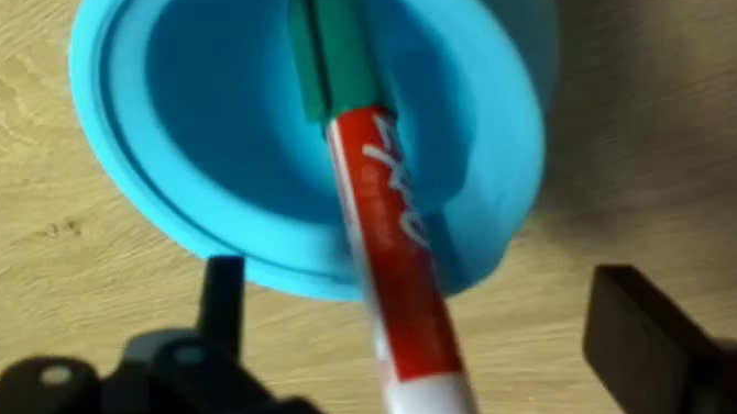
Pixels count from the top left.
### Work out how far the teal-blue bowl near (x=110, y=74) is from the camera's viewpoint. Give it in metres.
0.178

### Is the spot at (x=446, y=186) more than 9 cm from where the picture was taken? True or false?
True.

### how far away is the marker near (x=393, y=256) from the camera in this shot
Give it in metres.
0.171

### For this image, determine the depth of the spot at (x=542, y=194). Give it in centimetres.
26.2

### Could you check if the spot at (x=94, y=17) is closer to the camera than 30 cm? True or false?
True.

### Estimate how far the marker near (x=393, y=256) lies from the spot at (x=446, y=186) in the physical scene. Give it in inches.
1.2

